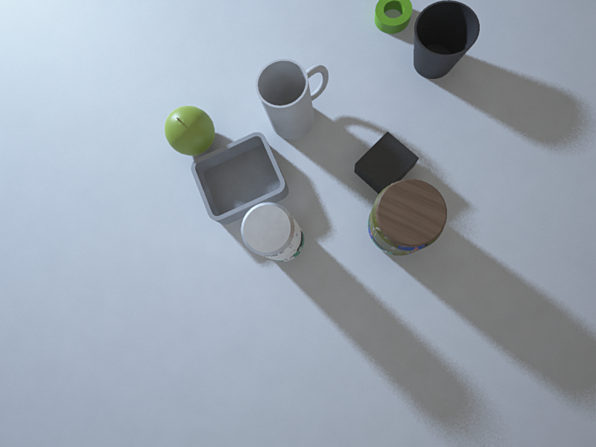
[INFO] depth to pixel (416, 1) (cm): 58.6
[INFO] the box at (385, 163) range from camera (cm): 50.7
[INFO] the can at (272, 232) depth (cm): 42.7
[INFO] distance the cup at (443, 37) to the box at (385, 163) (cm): 23.0
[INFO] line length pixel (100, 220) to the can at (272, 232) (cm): 34.0
